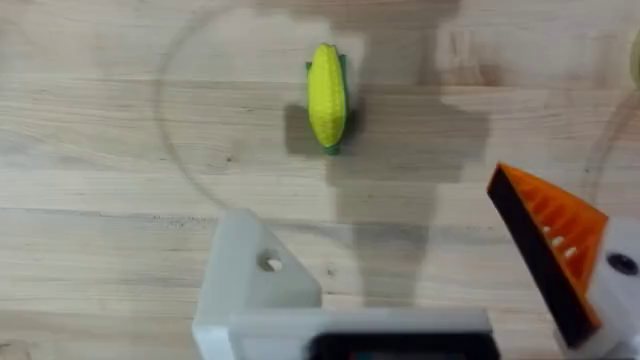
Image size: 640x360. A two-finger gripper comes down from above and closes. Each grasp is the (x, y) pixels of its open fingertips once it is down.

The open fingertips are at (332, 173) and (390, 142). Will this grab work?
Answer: No

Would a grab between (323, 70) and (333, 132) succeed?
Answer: No

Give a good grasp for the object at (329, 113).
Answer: [[297, 105], [359, 97]]

